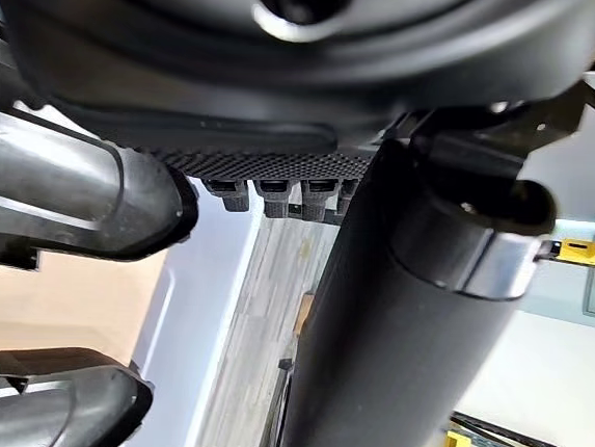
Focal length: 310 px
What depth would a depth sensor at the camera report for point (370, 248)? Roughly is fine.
6cm
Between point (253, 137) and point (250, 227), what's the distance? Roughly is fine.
35cm
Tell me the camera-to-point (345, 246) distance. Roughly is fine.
7cm
